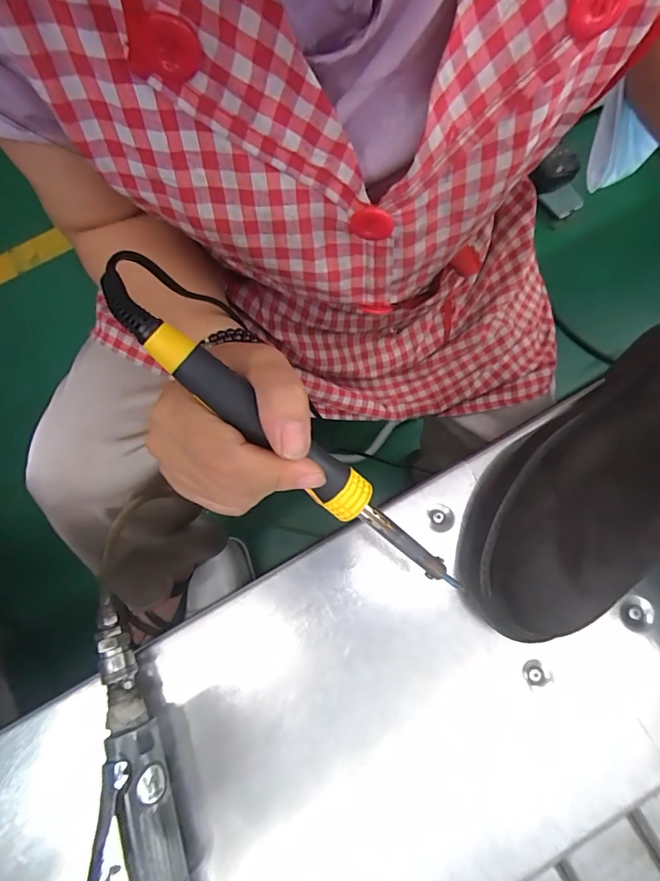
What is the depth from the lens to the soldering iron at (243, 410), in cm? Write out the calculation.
Opposite edges: (101, 276), (459, 586)
Physical span parallel to the image plane ≈ 22.6 cm
Span in the image = √((459 − 101)² + (586 − 276)²) = 474 px
Focal length ≈ 430 px
Depth = focal length × physical span / span in the image = 430 × 22.6 / 474 = 20.5 cm
